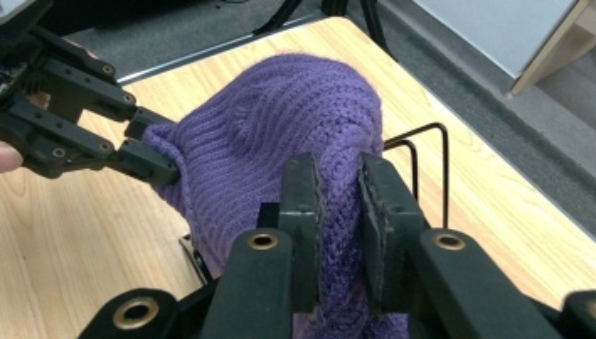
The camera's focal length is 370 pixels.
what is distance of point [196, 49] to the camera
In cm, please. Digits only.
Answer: 140.3
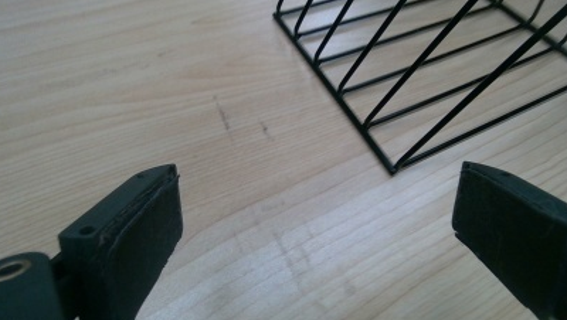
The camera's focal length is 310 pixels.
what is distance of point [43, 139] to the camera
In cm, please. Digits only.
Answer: 18.4
